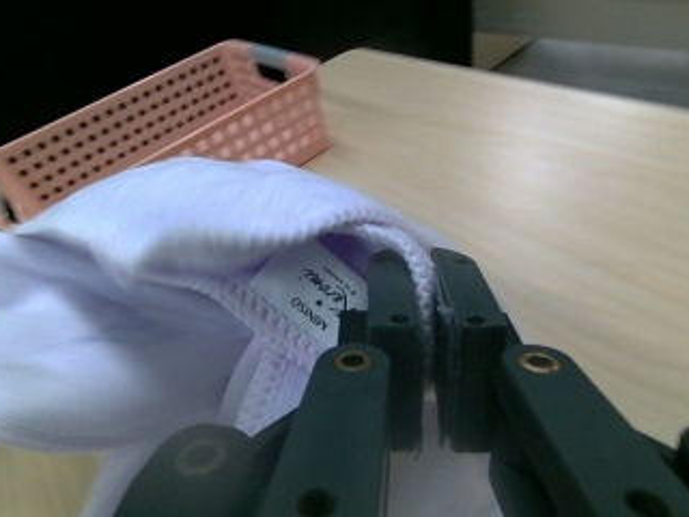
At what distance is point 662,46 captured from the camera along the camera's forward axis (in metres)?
1.223

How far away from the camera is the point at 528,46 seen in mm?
1919

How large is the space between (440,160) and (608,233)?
16.2 cm

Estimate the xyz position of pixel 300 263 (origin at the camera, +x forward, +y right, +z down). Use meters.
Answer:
(0.126, -0.012, 0.001)

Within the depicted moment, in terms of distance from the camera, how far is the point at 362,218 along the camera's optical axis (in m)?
0.123

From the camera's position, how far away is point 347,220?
0.121 m

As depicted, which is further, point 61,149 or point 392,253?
point 61,149

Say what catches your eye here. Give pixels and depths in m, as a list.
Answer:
- white printed label [313,294]: 0.125 m
- basket [151,119]: 0.556 m

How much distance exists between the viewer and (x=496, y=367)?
7.6cm

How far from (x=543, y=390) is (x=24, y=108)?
93.2cm

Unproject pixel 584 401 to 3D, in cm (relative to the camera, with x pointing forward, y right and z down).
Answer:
(5.9, 3.1, 1.9)

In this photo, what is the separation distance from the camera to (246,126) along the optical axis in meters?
0.416

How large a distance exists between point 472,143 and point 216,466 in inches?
16.01

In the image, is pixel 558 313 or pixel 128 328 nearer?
pixel 128 328

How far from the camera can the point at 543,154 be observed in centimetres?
37.8

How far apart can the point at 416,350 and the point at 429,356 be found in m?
0.013

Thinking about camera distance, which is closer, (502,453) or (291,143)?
(502,453)

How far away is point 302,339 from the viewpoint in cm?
12.5
